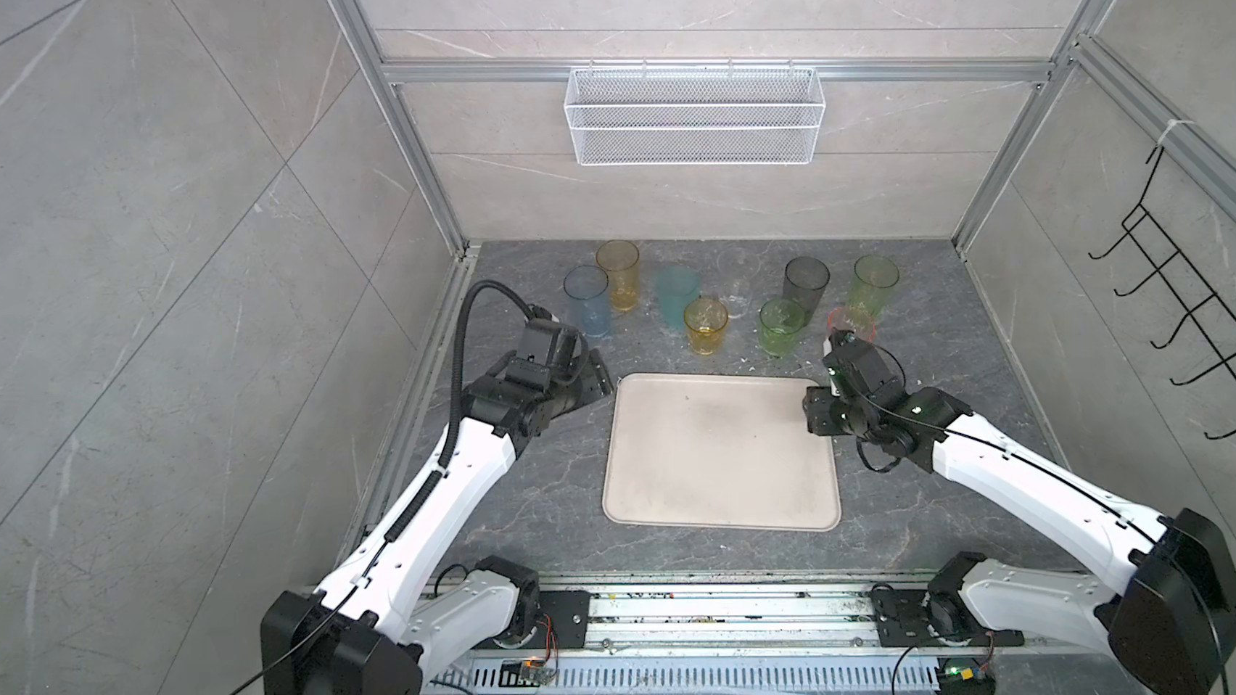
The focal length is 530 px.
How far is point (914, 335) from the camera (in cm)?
107.0
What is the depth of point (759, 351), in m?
1.05
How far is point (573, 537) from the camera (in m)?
0.82
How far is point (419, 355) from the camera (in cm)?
109.5
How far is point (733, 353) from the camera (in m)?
1.04
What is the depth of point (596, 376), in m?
0.71
